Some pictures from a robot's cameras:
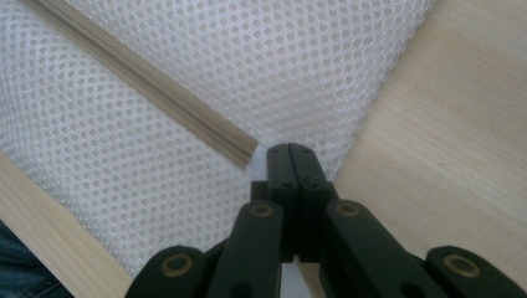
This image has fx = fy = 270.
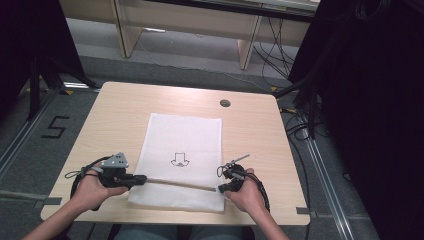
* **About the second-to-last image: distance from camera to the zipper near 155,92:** 10.5 cm.
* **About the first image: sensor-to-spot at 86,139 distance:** 10.6 cm.
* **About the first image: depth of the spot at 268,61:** 11.2 cm.
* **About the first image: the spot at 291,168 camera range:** 7.9 cm.
